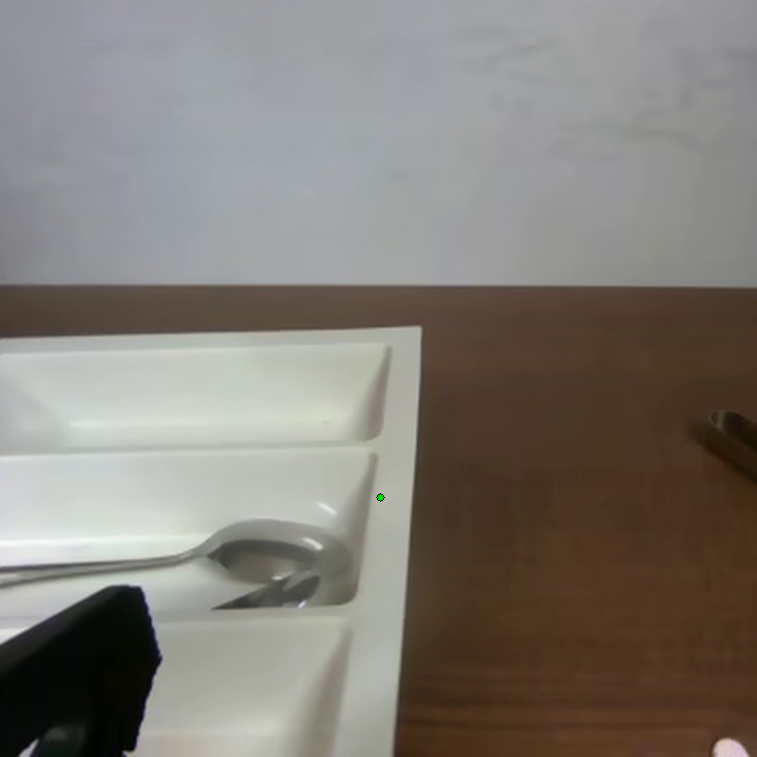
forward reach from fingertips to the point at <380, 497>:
18 cm.
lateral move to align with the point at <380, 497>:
4 cm left.
